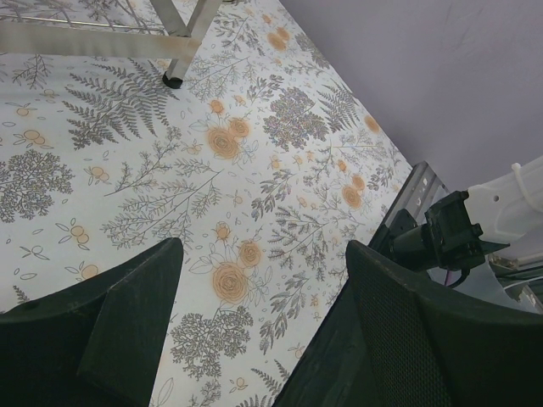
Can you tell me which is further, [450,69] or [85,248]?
[450,69]

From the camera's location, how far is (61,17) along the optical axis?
354 mm

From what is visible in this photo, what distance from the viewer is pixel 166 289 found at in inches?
5.10

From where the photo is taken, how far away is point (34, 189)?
0.270 metres

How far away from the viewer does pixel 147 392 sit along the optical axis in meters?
0.109

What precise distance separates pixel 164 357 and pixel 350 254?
0.205 meters

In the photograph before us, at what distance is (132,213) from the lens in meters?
0.308

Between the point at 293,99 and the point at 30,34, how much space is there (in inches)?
14.28

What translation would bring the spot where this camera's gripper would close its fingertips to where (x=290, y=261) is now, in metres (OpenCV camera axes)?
(0.031, 0.046, 0.240)

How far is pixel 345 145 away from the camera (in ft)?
1.848

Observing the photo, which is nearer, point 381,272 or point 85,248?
point 381,272

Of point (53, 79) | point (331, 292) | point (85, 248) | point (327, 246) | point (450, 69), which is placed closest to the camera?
point (85, 248)

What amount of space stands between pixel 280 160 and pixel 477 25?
41.0cm

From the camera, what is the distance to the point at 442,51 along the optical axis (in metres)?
0.581

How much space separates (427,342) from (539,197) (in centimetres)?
34.6

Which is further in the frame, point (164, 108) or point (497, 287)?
point (497, 287)

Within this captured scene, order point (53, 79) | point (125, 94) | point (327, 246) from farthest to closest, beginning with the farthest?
1. point (327, 246)
2. point (125, 94)
3. point (53, 79)

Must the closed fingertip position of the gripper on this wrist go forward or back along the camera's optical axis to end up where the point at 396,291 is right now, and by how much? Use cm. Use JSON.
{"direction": "back", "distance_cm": 5.9}

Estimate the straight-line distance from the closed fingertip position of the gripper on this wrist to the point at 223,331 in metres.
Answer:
0.190

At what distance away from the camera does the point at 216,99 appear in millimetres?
434

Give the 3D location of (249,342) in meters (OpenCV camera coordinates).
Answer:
(-0.015, 0.131, 0.318)

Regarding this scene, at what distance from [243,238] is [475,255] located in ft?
0.903

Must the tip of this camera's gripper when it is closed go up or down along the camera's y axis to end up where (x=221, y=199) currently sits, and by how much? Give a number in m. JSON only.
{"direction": "up", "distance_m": 0.026}

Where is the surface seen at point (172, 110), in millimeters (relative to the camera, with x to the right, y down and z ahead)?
(-107, -111, 385)

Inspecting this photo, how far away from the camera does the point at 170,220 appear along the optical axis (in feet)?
1.067

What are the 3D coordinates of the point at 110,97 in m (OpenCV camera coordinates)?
(-0.161, -0.114, 0.346)

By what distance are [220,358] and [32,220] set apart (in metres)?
0.193
